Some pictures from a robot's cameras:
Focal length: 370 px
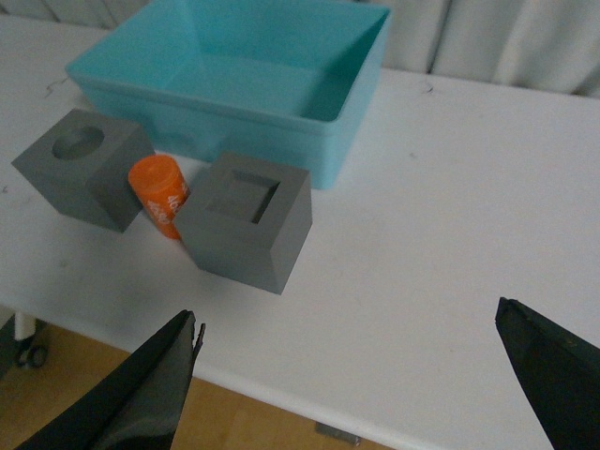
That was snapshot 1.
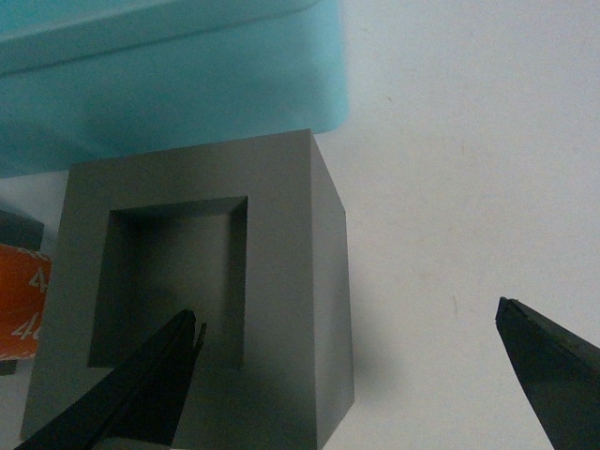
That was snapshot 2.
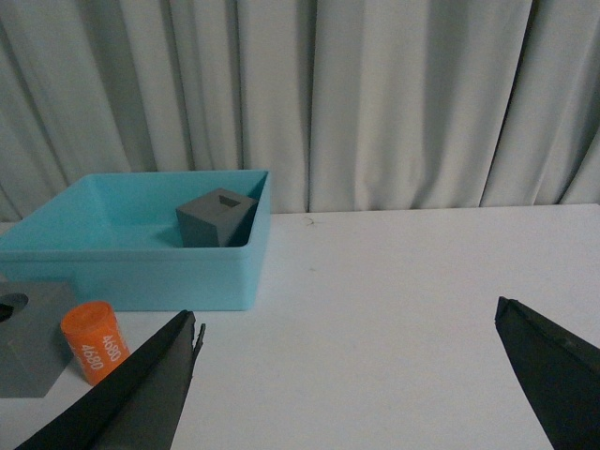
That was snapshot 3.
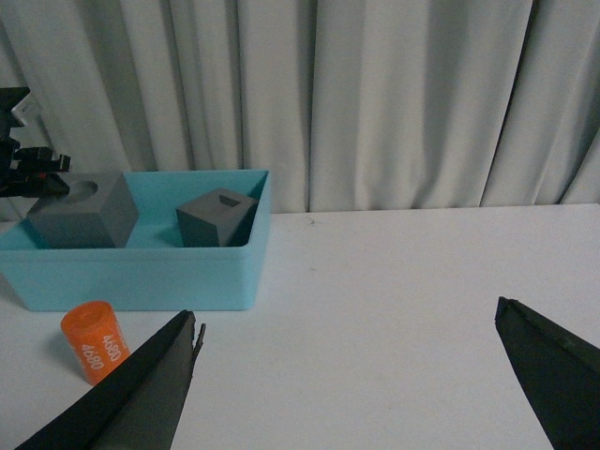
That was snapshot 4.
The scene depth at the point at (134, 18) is 50.2 centimeters.
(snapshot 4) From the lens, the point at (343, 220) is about 68.0 centimeters away.
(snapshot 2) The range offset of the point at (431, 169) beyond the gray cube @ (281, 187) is 7.6 centimeters.
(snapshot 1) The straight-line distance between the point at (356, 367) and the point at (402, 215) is 17.3 centimeters.
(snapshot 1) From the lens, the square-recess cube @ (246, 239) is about 29.2 centimeters away.
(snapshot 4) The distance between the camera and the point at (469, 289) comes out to 51.3 centimeters.
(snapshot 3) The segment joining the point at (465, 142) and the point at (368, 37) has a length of 24.1 centimeters.
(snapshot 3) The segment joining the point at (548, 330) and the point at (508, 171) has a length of 66.8 centimeters.
